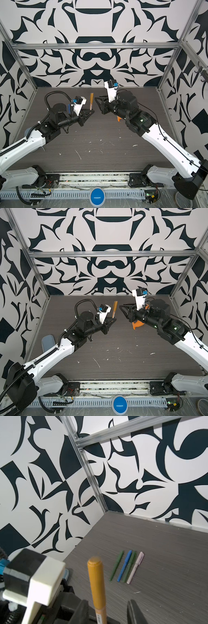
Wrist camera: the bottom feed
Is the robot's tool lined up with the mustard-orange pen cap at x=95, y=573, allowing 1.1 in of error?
Yes

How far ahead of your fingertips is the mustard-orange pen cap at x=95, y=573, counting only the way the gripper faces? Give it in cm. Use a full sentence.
The remaining forward travel before the fingers are even with the mustard-orange pen cap at x=95, y=573 is 2.2 cm.

